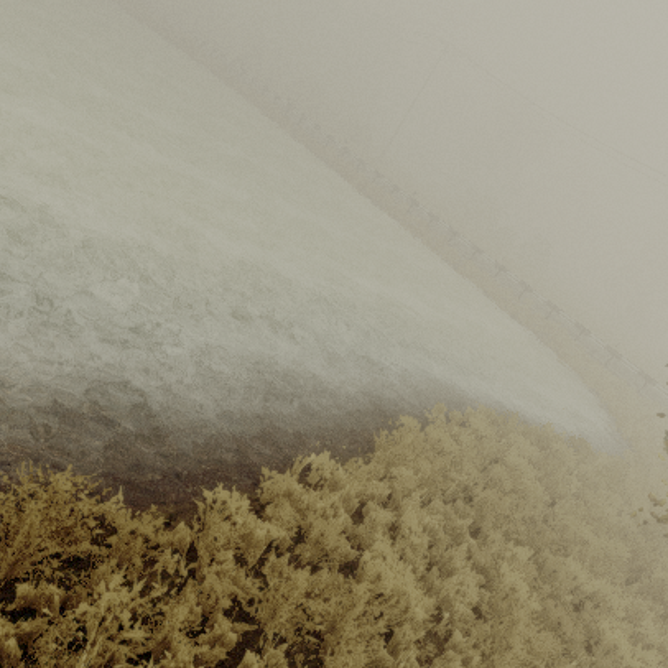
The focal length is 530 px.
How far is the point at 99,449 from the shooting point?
561cm

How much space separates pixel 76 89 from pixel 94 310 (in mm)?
15260

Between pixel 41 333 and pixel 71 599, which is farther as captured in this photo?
pixel 41 333

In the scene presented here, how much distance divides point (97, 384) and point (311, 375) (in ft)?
12.6

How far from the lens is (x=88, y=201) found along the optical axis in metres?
11.6

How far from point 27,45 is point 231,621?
24.0 meters

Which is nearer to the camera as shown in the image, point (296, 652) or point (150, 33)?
point (296, 652)

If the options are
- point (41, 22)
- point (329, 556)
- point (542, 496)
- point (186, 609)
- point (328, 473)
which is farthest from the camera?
point (41, 22)

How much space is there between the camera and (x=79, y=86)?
20.4m

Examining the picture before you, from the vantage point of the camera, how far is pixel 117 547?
14.6 ft

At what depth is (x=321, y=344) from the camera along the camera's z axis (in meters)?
11.0

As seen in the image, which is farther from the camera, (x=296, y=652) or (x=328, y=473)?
(x=328, y=473)

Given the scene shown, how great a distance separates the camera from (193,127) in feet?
80.3

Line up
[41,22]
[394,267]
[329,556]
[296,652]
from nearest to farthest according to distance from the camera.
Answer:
[296,652] < [329,556] < [394,267] < [41,22]

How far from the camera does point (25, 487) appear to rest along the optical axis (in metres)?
4.06

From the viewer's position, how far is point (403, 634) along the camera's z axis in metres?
5.11

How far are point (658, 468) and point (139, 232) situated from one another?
15.6m

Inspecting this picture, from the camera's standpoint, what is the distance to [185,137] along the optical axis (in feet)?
72.3
